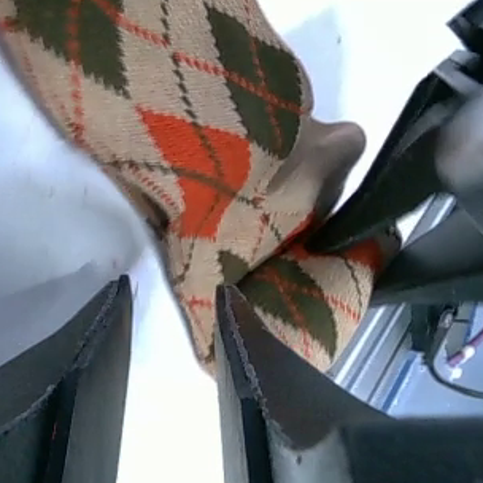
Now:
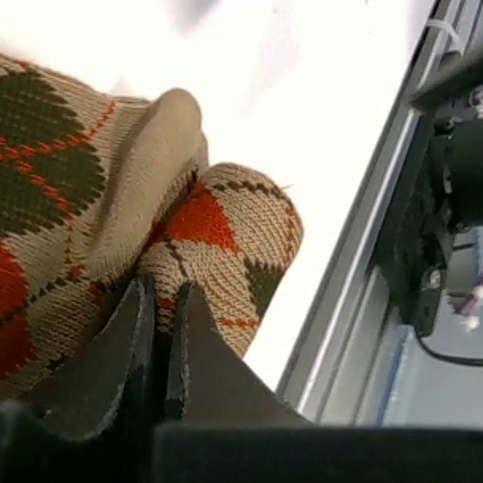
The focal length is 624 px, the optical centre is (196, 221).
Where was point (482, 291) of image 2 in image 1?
[469, 350]
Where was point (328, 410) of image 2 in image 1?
[353, 389]
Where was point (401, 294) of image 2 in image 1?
[420, 326]
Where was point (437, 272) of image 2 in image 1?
[450, 315]
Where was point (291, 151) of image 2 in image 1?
hidden
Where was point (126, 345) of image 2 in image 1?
on the gripper
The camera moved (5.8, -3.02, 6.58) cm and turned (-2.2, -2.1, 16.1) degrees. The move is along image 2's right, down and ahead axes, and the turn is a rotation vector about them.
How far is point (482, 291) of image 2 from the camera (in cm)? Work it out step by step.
Same point in image 1: (469, 350)
Lens distortion: small
Corrected for the turn = (469, 350) rotated by (2.2, 2.1, -16.1) degrees = (517, 243)
Parallax in y = 243 − 291 = -48 px
Pixels from centre = 243 − 221 = 22 px
Depth = (focal length × move down − pixels from centre × move ahead) ÷ parallax = (624 × (-3.02) − 22 × 6.58) ÷ (-48) = (-1884.48 − 144.76) ÷ (-48) = -2029.24 ÷ (-48) = 42.3 cm
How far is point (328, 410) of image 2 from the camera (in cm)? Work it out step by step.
Same point in image 1: (353, 389)
Lens distortion: small
Corrected for the turn = (353, 389) rotated by (2.2, 2.1, -16.1) degrees = (413, 312)
Parallax in y = 312 − 410 = -98 px
Pixels from centre = 312 − 221 = 91 px
Depth = (focal length × move down − pixels from centre × move ahead) ÷ parallax = (624 × (-3.02) − 91 × 6.58) ÷ (-98) = (-1884.48 − 598.78) ÷ (-98) = -2483.26 ÷ (-98) = 25.3 cm
